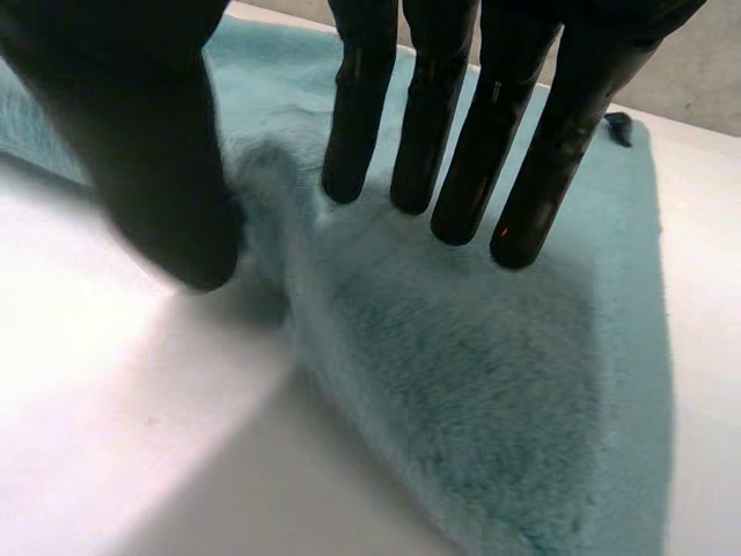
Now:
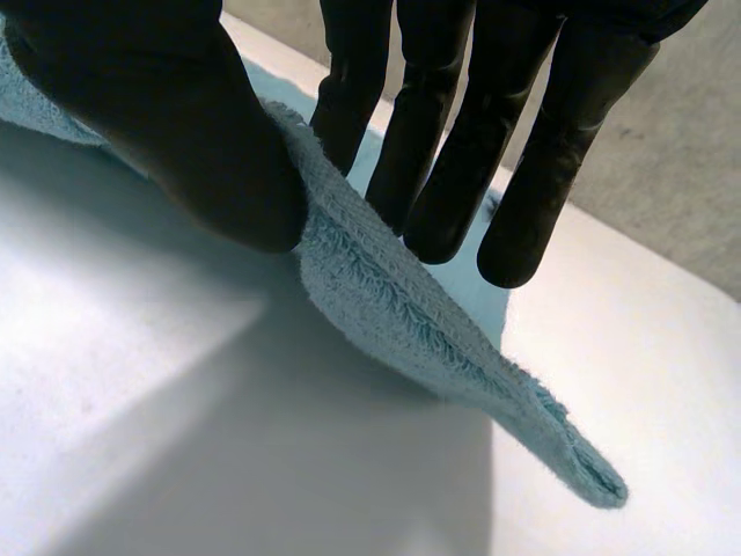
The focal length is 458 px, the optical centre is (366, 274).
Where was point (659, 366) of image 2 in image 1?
out of view
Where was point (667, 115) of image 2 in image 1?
out of view
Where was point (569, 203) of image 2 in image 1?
[687, 124]
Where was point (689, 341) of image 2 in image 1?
out of view
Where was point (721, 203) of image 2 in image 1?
out of view
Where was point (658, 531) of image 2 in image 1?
out of view
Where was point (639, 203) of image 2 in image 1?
out of view
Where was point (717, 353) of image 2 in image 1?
out of view
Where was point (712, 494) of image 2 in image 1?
out of view
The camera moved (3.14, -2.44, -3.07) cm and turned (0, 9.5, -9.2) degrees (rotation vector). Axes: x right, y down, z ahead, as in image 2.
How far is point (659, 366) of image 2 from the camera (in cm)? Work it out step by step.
Same point in image 1: out of view, so can't triangulate
Estimated depth ≈ 39.1 cm
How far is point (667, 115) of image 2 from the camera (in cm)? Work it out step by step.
Same point in image 1: out of view, so can't triangulate
Estimated depth ≈ 53.8 cm
